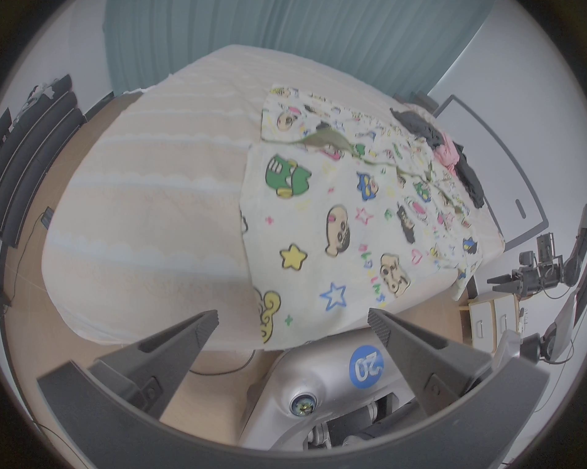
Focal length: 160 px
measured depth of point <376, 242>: 6.5 inches
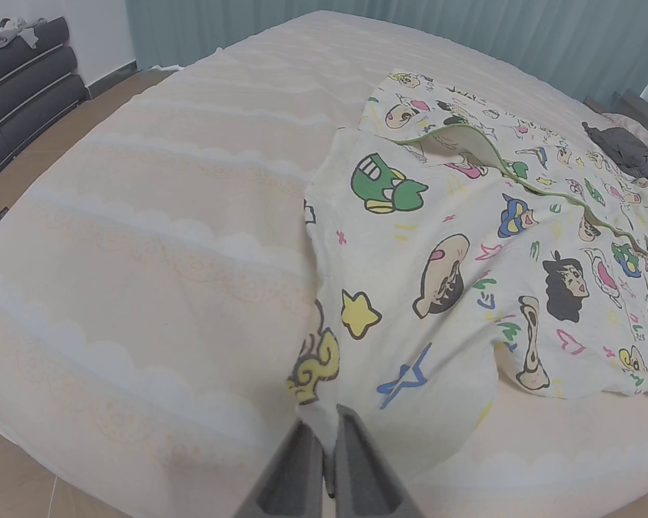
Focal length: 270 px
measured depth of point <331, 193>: 5.9 inches
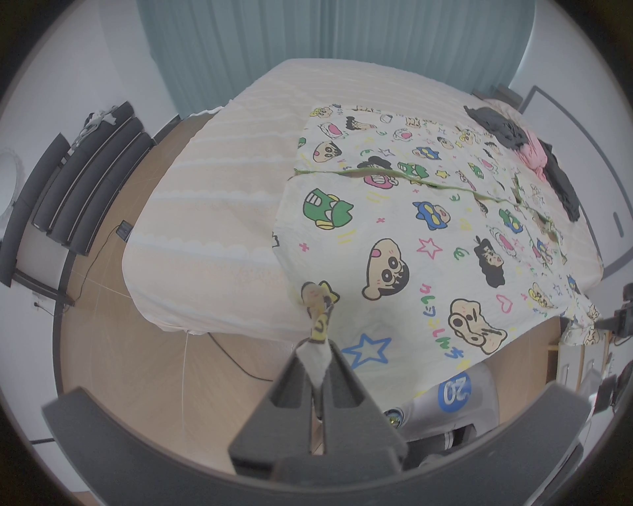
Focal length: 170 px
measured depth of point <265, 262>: 6.3 inches
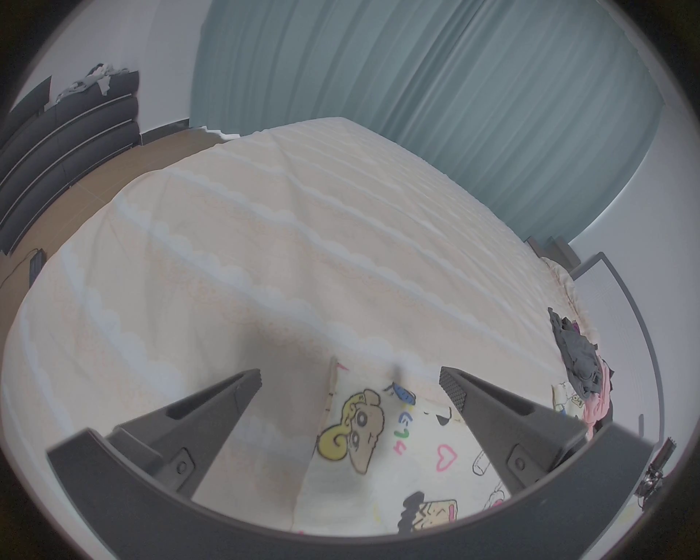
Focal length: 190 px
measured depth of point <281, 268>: 5.4 inches
